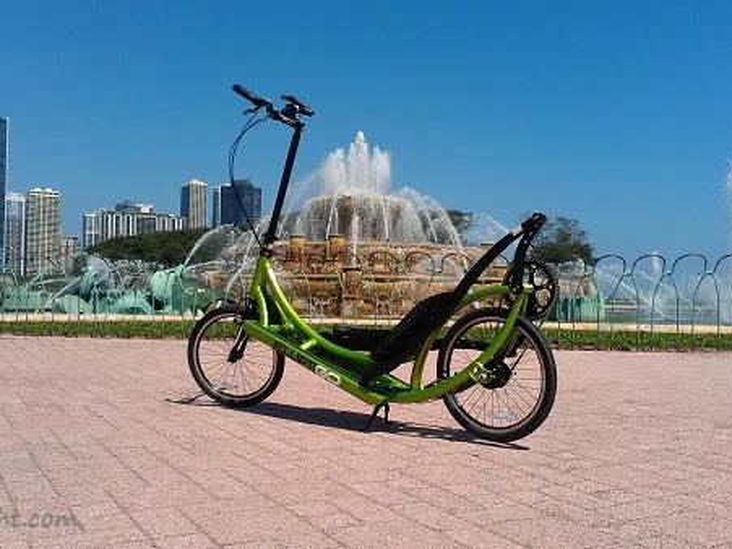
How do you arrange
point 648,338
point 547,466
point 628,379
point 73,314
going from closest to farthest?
point 547,466, point 628,379, point 648,338, point 73,314

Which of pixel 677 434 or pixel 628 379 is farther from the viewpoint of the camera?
pixel 628 379

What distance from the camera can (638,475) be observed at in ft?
13.2

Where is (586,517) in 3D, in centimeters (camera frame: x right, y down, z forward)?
(87, 96, 329)

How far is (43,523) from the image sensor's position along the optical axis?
9.97 feet

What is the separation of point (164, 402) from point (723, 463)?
3.79m

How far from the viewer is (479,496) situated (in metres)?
3.58

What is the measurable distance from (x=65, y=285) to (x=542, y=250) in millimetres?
31057

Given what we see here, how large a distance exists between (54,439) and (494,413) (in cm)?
260

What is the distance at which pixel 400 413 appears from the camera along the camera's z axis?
5.83 m

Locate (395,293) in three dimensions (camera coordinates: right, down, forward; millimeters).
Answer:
(671, 429, 19024)

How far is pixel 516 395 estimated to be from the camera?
5.26 meters

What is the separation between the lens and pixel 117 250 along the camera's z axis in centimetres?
6872

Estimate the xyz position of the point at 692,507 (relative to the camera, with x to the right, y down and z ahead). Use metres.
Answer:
(1.36, 0.97, 3.46)

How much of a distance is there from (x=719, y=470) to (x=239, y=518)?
249 centimetres

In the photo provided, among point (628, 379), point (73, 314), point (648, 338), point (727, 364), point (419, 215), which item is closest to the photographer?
point (628, 379)

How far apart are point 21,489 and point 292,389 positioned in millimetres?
3623

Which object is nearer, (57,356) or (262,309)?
(262,309)

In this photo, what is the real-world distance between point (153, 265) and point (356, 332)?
26.7 m

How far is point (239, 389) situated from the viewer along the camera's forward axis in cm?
617

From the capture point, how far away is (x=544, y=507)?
342 cm

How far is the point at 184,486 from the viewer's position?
3619 millimetres

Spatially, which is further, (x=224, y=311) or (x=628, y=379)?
(x=628, y=379)
